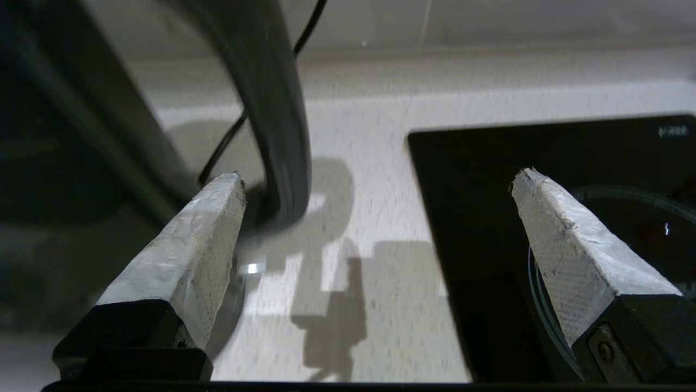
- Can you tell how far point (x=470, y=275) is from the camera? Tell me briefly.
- 265mm from the camera.
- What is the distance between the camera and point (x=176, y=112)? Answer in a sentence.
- Its depth is about 328mm.
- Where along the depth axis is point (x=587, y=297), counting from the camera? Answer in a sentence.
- I'd estimate 81mm.
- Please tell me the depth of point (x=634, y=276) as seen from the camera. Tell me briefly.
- About 75mm.
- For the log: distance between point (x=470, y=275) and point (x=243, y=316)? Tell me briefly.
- Close to 167mm.
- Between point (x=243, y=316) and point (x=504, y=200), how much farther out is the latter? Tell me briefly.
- By about 58mm.
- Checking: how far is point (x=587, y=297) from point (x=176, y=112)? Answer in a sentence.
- They're about 343mm apart.
